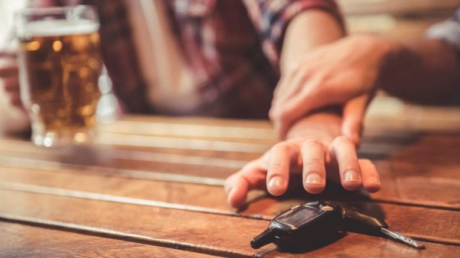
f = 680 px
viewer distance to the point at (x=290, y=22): 85 centimetres
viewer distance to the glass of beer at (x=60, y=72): 76 centimetres
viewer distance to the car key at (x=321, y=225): 51 centimetres
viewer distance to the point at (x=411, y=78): 85 centimetres
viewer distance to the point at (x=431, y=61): 87 centimetres
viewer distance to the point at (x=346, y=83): 69 centimetres
